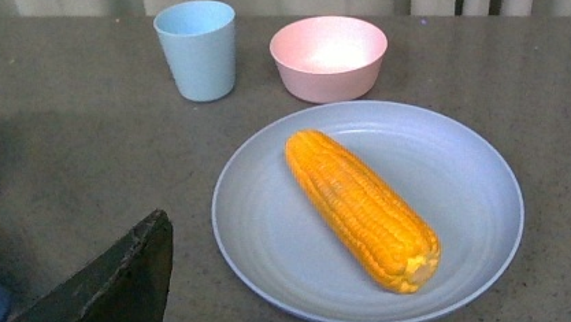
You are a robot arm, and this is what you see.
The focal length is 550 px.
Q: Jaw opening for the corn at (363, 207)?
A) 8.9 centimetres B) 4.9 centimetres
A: B
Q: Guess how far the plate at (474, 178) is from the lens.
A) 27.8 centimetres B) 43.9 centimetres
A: B
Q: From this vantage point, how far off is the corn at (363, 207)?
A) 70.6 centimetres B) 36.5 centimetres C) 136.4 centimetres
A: B
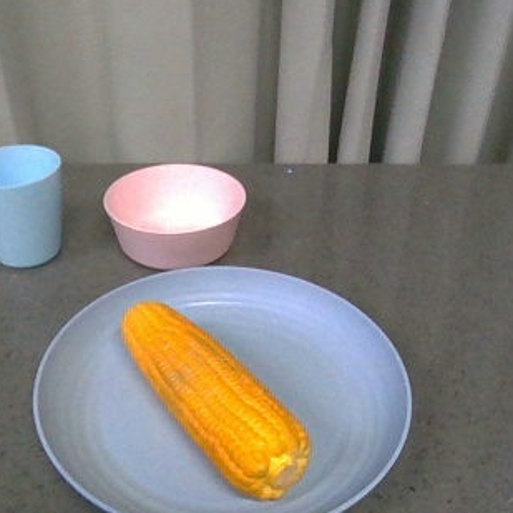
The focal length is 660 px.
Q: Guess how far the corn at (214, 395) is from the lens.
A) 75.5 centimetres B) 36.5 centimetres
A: B
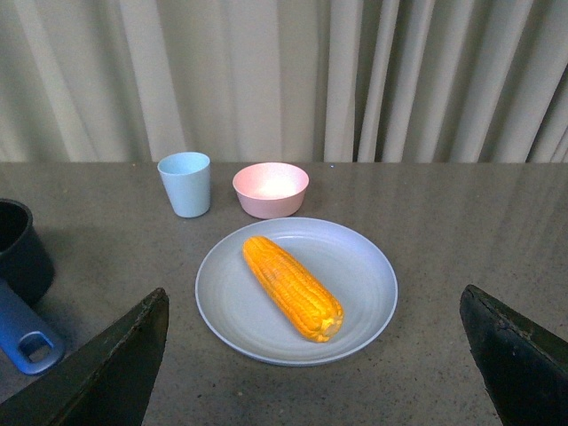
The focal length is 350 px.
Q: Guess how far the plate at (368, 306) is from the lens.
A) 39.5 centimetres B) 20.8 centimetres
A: A
